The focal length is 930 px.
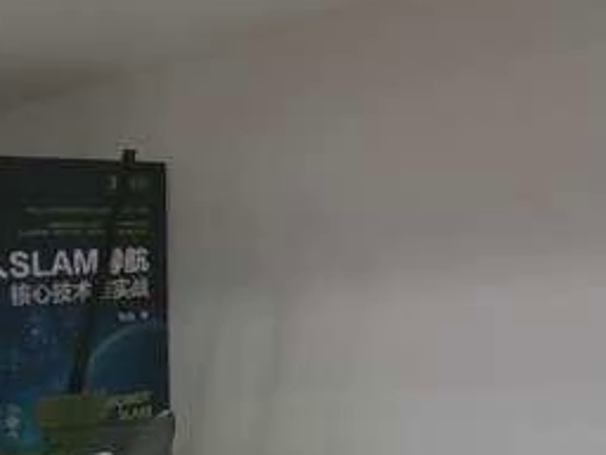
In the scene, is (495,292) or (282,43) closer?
(495,292)

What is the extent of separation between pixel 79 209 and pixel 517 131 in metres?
0.273

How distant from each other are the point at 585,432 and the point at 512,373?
4.7cm

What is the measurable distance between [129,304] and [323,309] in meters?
0.134

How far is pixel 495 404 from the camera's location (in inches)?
19.15

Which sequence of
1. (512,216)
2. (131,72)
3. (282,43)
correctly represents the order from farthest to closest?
(131,72), (282,43), (512,216)

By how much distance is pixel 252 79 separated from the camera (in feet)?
1.920

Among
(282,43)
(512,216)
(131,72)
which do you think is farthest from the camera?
(131,72)

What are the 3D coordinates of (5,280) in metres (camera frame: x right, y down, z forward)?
(-0.173, 0.031, 0.550)

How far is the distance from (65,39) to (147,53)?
6.0 centimetres

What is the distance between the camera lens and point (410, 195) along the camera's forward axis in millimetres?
517

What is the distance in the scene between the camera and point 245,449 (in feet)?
1.935

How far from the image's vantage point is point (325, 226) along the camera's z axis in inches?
21.76

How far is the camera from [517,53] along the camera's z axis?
1.571 feet

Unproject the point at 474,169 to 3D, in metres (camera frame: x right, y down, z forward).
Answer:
(0.093, -0.031, 0.494)

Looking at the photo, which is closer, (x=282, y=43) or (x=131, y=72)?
(x=282, y=43)

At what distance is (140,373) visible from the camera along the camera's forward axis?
610mm

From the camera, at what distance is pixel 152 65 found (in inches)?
24.81

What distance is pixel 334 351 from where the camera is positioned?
0.548 meters

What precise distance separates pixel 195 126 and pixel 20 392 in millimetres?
199

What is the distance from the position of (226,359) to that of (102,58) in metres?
0.209

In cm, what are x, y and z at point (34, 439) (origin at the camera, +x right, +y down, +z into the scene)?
(-15.6, 12.4, 55.0)
